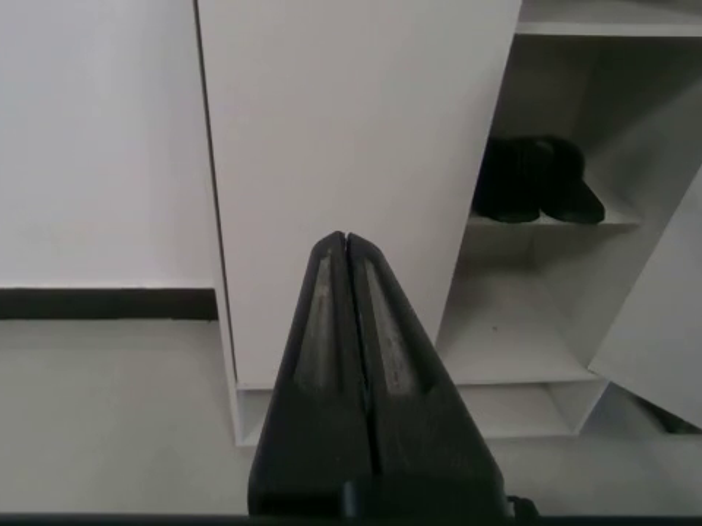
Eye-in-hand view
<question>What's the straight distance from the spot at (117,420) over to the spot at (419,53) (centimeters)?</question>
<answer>65.2 centimeters</answer>
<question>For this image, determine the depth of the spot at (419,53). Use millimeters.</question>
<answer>458 millimeters</answer>
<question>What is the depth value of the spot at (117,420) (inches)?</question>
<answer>27.5 inches</answer>
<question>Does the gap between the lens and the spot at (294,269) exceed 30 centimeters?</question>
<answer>yes</answer>
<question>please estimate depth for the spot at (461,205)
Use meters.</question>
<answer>0.573 meters</answer>
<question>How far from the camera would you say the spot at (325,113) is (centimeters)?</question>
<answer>48.0 centimeters</answer>
